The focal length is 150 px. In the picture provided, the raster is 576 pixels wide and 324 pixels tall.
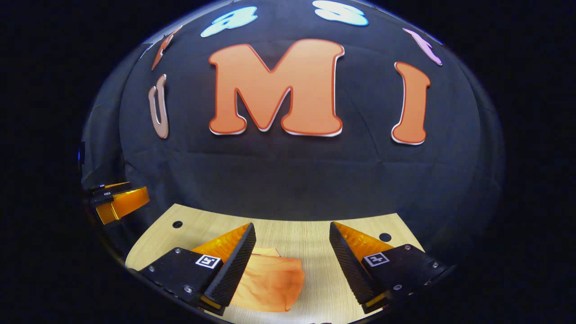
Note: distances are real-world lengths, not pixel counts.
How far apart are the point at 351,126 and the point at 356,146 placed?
0.064 m

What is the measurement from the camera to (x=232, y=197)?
48.4 cm

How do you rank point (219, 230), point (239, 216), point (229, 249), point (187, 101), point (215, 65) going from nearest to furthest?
point (229, 249)
point (215, 65)
point (187, 101)
point (219, 230)
point (239, 216)

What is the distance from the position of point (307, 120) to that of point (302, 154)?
104mm

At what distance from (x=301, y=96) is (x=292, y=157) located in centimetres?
18.5

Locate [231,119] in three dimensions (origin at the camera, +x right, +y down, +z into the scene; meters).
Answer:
(-0.152, -0.141, 0.349)

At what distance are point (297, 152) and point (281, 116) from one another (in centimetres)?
11.7

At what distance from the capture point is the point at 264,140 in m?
0.373

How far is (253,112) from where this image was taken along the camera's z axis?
13.22 inches

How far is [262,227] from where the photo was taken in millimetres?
482

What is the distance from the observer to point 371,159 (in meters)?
0.368

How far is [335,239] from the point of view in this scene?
0.400ft

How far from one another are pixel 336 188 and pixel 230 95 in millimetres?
433

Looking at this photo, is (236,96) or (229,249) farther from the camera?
(236,96)

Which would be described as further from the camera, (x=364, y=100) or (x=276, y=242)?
(x=276, y=242)

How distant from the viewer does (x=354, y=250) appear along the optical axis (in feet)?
0.272

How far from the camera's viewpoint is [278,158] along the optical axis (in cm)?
39.6

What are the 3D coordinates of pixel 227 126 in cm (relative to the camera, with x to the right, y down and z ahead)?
(-16.7, -12.1, 35.9)

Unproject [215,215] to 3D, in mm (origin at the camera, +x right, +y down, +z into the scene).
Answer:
(-313, 240, 527)

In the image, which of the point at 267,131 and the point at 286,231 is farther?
the point at 286,231

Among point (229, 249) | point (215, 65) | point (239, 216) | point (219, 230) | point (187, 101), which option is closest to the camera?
point (229, 249)

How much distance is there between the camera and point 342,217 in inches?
19.35

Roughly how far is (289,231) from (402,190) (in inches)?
17.81
